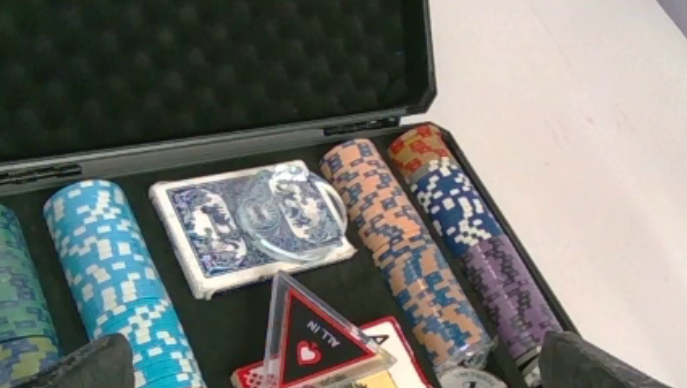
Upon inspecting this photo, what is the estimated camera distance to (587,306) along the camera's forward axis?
1.634 ft

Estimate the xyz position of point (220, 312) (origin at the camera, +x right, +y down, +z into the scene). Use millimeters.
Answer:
(-59, 57, 328)

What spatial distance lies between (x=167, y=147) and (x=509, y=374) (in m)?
0.22

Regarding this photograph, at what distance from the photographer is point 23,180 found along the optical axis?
33.5cm

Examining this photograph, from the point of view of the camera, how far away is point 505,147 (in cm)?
57.2

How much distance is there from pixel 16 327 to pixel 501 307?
24.7cm

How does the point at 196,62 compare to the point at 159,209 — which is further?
the point at 196,62

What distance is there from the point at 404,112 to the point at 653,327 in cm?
25.0

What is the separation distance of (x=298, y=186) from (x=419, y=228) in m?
0.07

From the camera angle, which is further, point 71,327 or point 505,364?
point 505,364

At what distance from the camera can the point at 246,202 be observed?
36.0cm

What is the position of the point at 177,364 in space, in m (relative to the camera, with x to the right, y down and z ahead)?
(-0.070, 0.072, 0.287)

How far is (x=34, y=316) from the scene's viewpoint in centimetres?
28.4

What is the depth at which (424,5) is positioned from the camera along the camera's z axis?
1.534ft

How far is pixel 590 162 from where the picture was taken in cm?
60.5

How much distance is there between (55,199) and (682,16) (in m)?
0.81

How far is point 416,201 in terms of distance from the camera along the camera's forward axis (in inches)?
16.66

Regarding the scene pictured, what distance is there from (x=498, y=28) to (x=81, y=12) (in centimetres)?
42.7

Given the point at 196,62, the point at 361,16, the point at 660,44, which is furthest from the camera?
the point at 660,44

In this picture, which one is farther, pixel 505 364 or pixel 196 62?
pixel 196 62

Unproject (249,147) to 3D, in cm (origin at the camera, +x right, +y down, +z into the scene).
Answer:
(-5.4, -2.6, 40.9)

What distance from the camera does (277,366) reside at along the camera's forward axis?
0.30 metres

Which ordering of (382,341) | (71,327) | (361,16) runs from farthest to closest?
(361,16), (382,341), (71,327)
